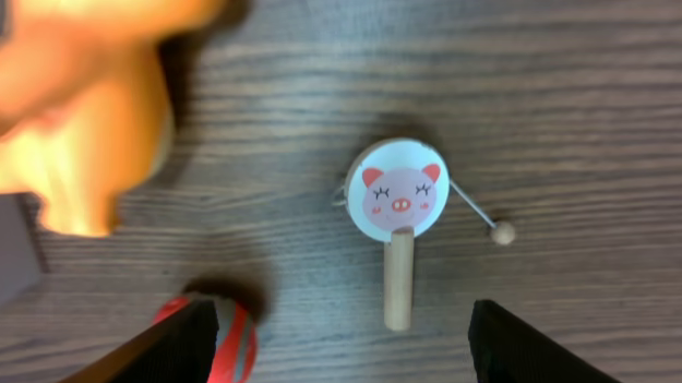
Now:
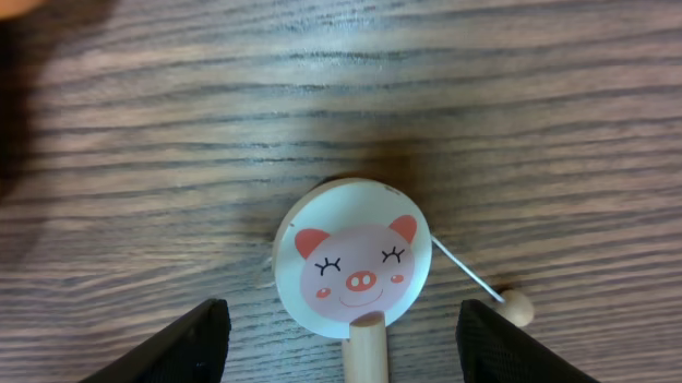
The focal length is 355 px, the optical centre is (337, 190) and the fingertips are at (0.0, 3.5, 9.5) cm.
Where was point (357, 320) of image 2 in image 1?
[396, 230]
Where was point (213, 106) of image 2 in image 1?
[308, 84]
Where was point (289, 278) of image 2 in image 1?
[356, 199]
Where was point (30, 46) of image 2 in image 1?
[190, 39]
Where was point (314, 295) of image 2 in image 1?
[371, 211]
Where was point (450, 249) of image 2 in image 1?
[461, 190]
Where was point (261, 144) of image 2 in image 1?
[338, 112]
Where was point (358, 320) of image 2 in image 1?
[397, 230]
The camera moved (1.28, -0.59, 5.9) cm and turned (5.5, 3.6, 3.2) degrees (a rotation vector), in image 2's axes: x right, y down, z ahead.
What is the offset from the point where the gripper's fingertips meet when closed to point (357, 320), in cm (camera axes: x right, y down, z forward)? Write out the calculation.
Match in image 1: (396, 230)
Lens distortion: small
Without the rotation = (396, 230) rotated by (-5.5, -3.6, -3.2) degrees = (377, 262)
Shift in y = 262 - 320 = -58 px
Pixels from centre = 262 - 190 = 72 px
Depth = (focal length * move down - pixels from centre * move ahead) / shift = (355 * (-0.59) - 72 * 5.9) / (-58) = (-209.45 - 424.8) / (-58) = -634.25 / (-58) = 10.9 cm
Right of the camera = (x - centre x) * depth / focal length = (357 - 337) * 10.9 / 355 = 0.6 cm
Down from the camera = (y - centre y) * depth / focal length = (320 - 190) * 10.9 / 355 = 4.0 cm
From the fingertips = (right, down, depth) - fingertips = (0.6, 4.0, 10.9) - (0.0, 3.5, 9.5) = (0.6, 0.5, 1.4) cm
Would the fingertips close on that exact spot? maybe
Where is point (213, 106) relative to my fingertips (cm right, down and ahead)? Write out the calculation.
Match in image 1: (308, 84)
Lens distortion: small
Without the rotation = (308, 84) rotated by (-5.5, -3.6, -3.2) degrees = (281, 122)
Shift in x = 281 - 213 = 68 px
Pixels from centre = 281 - 337 = -56 px
Depth = (focal length * move right - pixels from centre * move ahead) / shift = (355 * 1.28 - (-56) * 5.9) / 68 = (454.4 - (-330.4)) / 68 = 784.8 / 68 = 11.5 cm
Right of the camera = (x - centre x) * depth / focal length = (213 - 337) * 11.5 / 355 = -4.0 cm
Down from the camera = (y - centre y) * depth / focal length = (106 - 190) * 11.5 / 355 = -2.7 cm
From the fingertips = (right, down, depth) - fingertips = (-4.0, -2.7, 11.5) - (0.0, 3.5, 9.5) = (-4.0, -6.2, 2.0) cm
Would the fingertips close on that exact spot? no
